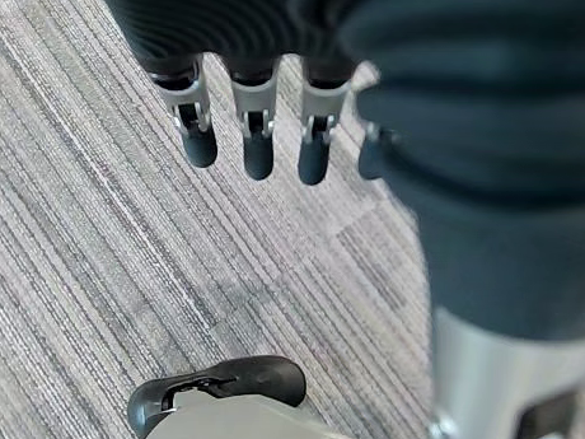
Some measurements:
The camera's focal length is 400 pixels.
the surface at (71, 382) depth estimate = 404mm
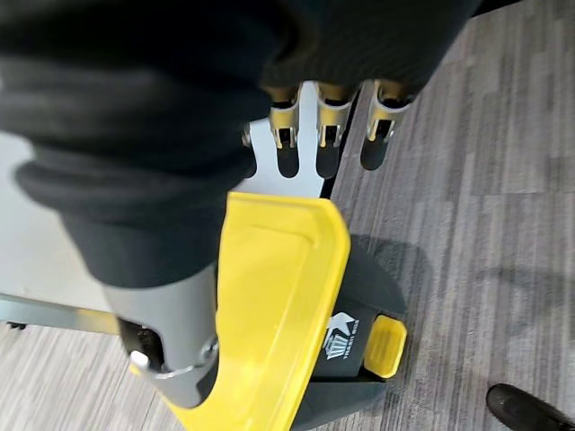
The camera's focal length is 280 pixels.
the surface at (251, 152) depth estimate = 74mm
